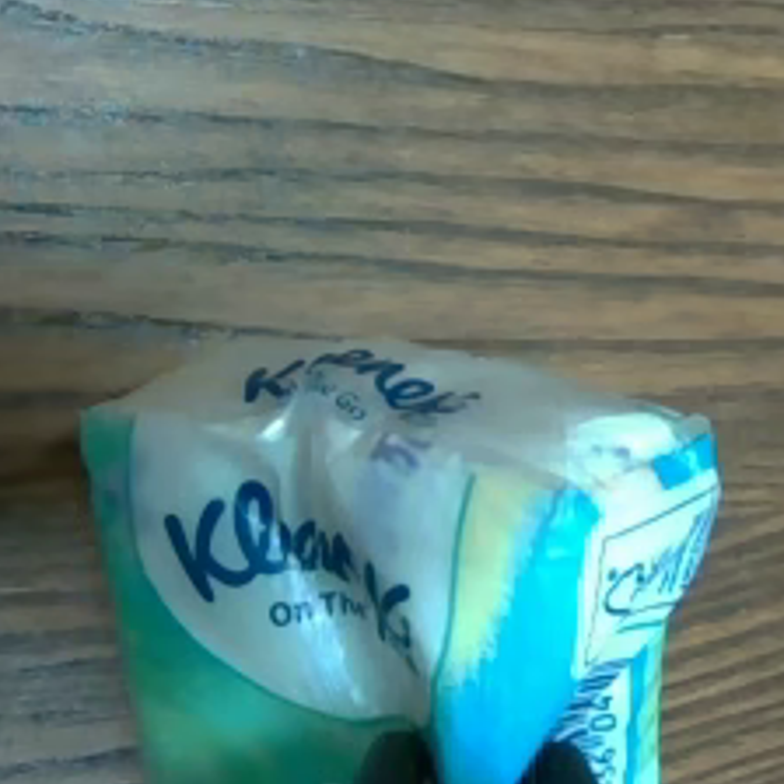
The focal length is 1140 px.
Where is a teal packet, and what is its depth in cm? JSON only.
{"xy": [400, 519], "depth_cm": 9.0}
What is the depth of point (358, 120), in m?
0.15
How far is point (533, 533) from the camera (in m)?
0.09
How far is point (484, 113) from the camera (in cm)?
15.6
